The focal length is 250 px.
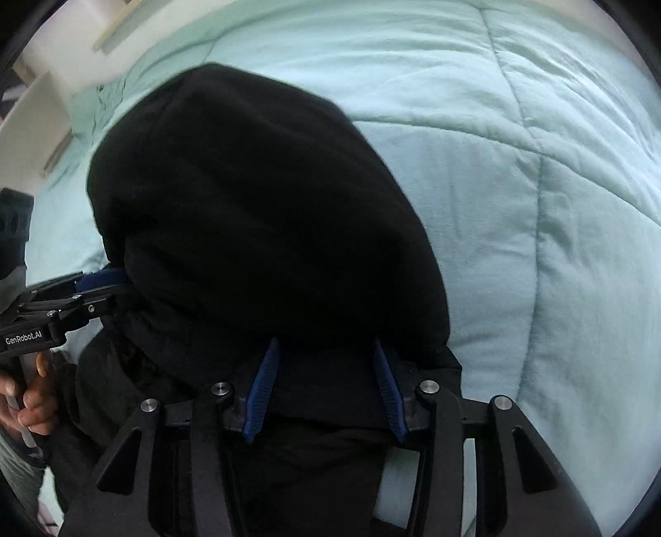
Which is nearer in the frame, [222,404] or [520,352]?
[222,404]

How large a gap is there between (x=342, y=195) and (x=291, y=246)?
0.087 feet

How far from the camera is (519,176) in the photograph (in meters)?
0.100

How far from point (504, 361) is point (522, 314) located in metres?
0.025

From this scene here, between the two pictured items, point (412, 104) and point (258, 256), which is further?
point (412, 104)

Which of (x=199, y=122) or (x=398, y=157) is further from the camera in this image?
(x=398, y=157)

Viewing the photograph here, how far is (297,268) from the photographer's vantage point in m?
0.092

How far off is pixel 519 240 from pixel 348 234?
91mm

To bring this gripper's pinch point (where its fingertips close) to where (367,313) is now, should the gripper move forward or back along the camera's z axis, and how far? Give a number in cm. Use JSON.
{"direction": "back", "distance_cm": 3.1}

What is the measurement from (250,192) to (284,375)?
3.03 inches

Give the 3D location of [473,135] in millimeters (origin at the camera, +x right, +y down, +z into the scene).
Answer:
(84, -79, 109)

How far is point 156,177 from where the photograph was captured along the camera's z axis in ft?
0.269

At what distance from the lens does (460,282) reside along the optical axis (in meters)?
0.108

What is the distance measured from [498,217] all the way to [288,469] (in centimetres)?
15.5

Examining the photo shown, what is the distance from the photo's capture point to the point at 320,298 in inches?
3.80

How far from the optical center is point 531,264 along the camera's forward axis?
3.77 inches

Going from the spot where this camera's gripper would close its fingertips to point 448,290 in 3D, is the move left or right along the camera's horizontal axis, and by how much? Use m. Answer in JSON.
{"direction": "right", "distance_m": 0.057}

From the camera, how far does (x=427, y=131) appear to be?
0.118 metres

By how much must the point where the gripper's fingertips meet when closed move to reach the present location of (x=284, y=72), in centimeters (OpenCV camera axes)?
(-3.8, -21.8, 4.2)

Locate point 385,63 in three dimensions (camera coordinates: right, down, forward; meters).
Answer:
(0.046, -0.161, 0.138)

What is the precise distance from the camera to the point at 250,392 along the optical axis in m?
0.074

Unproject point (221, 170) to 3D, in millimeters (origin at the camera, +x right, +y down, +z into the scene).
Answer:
(-39, -39, 83)

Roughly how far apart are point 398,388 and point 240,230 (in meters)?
0.079

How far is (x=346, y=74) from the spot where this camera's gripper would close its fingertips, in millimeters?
189

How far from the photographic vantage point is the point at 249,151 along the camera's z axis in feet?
0.261
